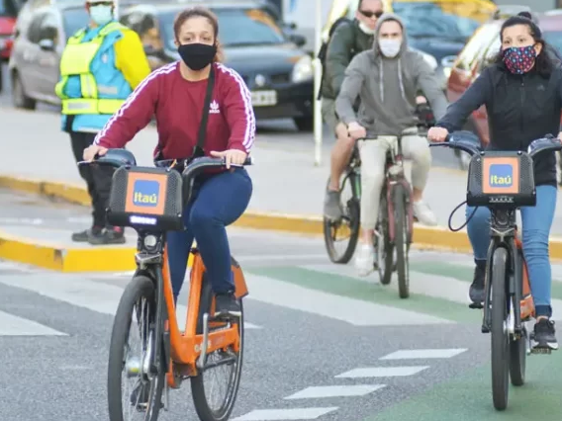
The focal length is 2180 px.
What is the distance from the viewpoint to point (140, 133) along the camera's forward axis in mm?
25271

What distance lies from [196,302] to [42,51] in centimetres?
2164

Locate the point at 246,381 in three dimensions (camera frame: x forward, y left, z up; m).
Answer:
(9.95, 0.16, -0.78)

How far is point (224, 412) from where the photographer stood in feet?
28.8

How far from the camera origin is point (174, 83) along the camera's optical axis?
8.54m

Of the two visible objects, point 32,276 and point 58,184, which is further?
point 58,184

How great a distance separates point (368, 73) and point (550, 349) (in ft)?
12.5

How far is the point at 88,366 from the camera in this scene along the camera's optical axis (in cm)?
1032

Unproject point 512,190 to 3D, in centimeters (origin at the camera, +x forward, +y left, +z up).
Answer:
(928, -98, 9)

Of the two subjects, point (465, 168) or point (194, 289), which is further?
point (465, 168)

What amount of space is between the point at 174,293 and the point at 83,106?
6.51 meters

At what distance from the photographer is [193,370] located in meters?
8.37

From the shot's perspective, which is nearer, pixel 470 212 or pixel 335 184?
pixel 470 212

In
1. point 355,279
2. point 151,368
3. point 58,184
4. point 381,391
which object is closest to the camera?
point 151,368

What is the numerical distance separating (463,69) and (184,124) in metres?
12.7

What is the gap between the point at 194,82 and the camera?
28.1 ft

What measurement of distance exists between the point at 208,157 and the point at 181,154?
1.04ft

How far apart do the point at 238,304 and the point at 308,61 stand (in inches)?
713

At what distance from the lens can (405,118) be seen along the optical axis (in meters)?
13.2

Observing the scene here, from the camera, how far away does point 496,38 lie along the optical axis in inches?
810

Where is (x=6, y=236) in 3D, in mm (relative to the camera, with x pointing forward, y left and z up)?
(15507, 1960, -188)

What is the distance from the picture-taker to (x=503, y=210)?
369 inches

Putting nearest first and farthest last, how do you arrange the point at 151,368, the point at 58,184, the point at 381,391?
1. the point at 151,368
2. the point at 381,391
3. the point at 58,184
